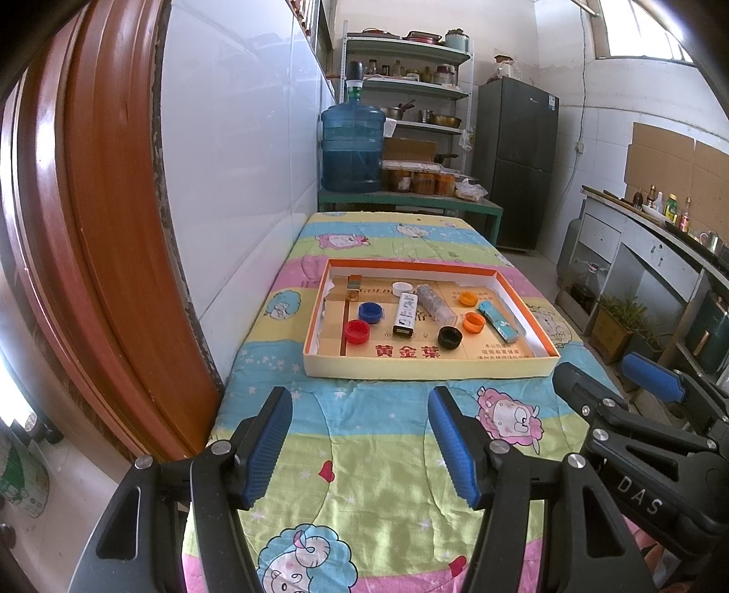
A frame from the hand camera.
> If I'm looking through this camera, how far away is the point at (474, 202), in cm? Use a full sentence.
Measured from the camera, the point at (474, 202) is 109.0 centimetres away.
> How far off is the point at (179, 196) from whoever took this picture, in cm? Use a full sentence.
The point at (179, 196) sits 18.0 centimetres from the camera.
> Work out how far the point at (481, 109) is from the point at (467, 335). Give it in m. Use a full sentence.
The estimated distance from the point at (467, 335) to the point at (481, 109) is 2.281 metres.
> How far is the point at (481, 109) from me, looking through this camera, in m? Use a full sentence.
Seen from the camera, the point at (481, 109) lies at a depth of 1.628 metres.
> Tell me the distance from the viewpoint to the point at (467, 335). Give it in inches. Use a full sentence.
Looking through the camera, the point at (467, 335) is about 13.7 inches away.
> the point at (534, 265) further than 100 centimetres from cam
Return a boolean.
true
